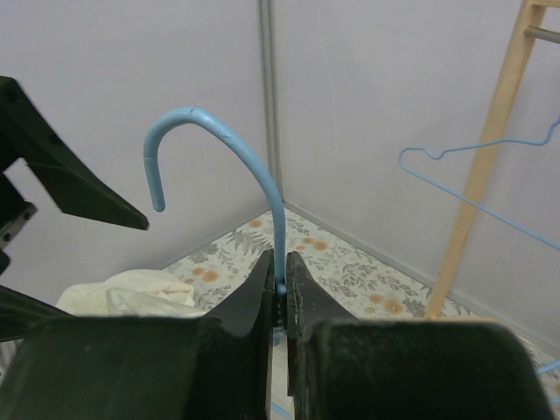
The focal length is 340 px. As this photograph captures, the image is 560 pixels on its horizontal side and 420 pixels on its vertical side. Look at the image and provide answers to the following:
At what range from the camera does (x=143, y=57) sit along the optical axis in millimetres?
701

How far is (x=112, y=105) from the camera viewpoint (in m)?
0.698

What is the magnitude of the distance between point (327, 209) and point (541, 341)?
575 mm

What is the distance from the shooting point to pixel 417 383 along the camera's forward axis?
3.0 centimetres

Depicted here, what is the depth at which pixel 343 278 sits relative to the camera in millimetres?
842

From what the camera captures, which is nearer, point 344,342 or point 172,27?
point 344,342

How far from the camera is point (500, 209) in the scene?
0.647m

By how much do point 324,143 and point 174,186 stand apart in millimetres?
404

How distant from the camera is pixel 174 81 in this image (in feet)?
2.522

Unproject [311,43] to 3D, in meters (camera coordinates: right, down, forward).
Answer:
(0.068, -0.400, 0.798)

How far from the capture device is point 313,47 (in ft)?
2.619

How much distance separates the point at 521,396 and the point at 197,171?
3.027 ft

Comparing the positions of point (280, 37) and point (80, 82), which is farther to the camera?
point (280, 37)

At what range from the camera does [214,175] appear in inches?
37.55

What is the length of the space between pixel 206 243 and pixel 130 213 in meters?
0.761

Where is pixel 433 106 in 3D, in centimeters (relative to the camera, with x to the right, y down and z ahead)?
(29.0, -20.7, 65.6)

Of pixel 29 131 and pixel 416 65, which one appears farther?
pixel 416 65
